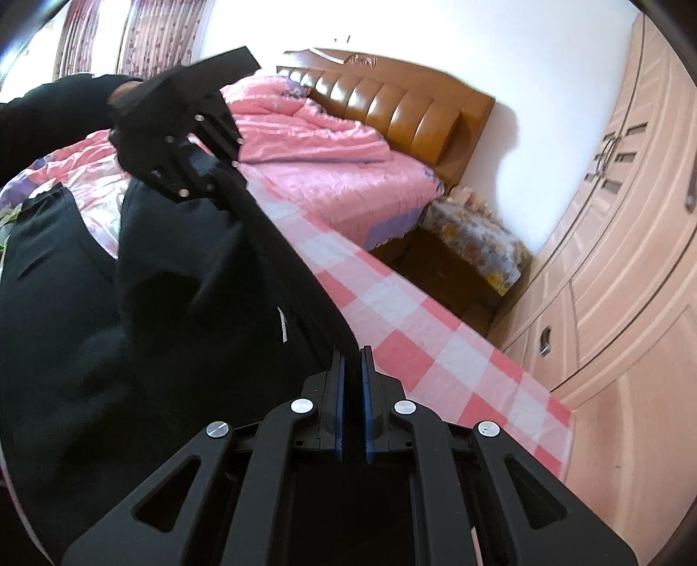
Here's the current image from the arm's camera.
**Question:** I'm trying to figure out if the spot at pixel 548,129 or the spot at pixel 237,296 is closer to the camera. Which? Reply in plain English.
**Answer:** the spot at pixel 237,296

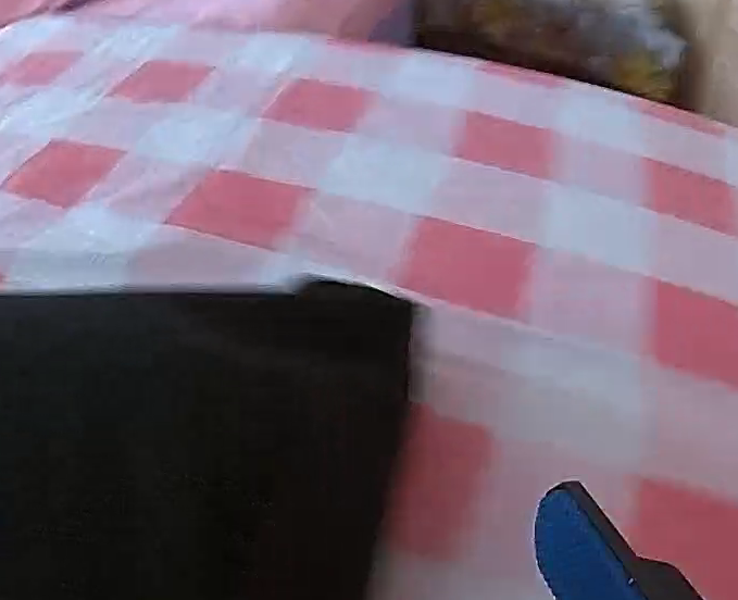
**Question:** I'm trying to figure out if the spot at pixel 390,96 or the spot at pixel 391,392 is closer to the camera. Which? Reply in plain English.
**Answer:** the spot at pixel 391,392

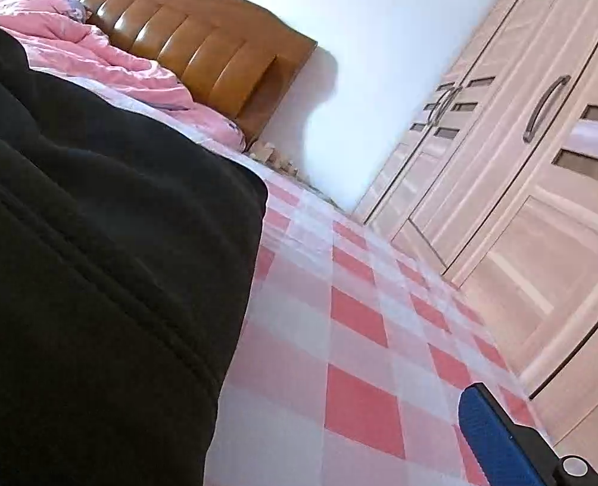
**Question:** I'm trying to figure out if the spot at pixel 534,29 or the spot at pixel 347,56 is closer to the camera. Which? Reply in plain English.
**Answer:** the spot at pixel 534,29

